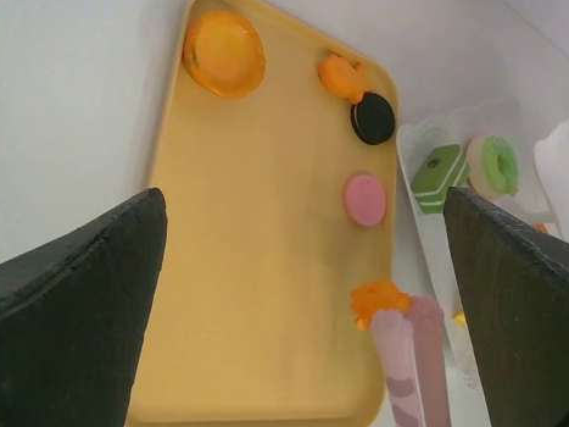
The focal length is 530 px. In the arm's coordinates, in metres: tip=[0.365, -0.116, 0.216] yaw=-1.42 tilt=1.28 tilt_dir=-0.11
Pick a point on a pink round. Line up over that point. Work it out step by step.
Pink round: at (363, 189)
Going straight down, the gripper lands at: (74, 252)
Gap right in the image: about 0.228 m
Gap up in the image: about 0.064 m
Image right, in the arm's axes = (cos(yaw), sin(yaw)) = (cos(-1.42), sin(-1.42)) = (0.150, -0.989)
Image up, in the arm's axes = (-sin(yaw), cos(yaw)) = (0.989, 0.150)
Move = gap right * image right + gap up * image up = 0.228 * (0.150, -0.989) + 0.064 * (0.989, 0.150) = (0.097, -0.216) m
New position = tip + move = (0.365, -0.116) + (0.097, -0.216) = (0.462, -0.332) m
Length of the move = sqrt(0.097^2 + (-0.216)^2) = 0.237 m
Lined up before the move (within 0.02 m)? 0.237 >= 0.02, so no
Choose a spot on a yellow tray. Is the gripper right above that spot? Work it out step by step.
Yellow tray: at (260, 358)
Going straight down, the gripper lands at: (74, 252)
Gap right in the image: about 0.131 m
Gap up in the image: about -0.064 m
Image right, in the arm's axes = (cos(yaw), sin(yaw)) = (cos(-1.42), sin(-1.42)) = (0.150, -0.989)
Image up, in the arm's axes = (-sin(yaw), cos(yaw)) = (0.989, 0.150)
Move = gap right * image right + gap up * image up = 0.131 * (0.150, -0.989) + (-0.064) * (0.989, 0.150) = (-0.044, -0.139) m
New position = tip + move = (0.365, -0.116) + (-0.044, -0.139) = (0.321, -0.255) m
Length of the move = sqrt((-0.044)^2 + (-0.139)^2) = 0.146 m
Lined up (within 0.02 m)? 0.146 >= 0.02, so no
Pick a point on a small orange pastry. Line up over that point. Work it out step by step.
Small orange pastry: at (345, 79)
Going straight down, the gripper lands at: (74, 252)
Gap right in the image: about 0.200 m
Gap up in the image: about 0.155 m
Image right, in the arm's axes = (cos(yaw), sin(yaw)) = (cos(-1.42), sin(-1.42)) = (0.150, -0.989)
Image up, in the arm's axes = (-sin(yaw), cos(yaw)) = (0.989, 0.150)
Move = gap right * image right + gap up * image up = 0.200 * (0.150, -0.989) + 0.155 * (0.989, 0.150) = (0.183, -0.175) m
New position = tip + move = (0.365, -0.116) + (0.183, -0.175) = (0.548, -0.291) m
Length of the move = sqrt(0.183^2 + (-0.175)^2) = 0.253 m
Lined up before the move (within 0.02 m)? 0.253 >= 0.02, so no
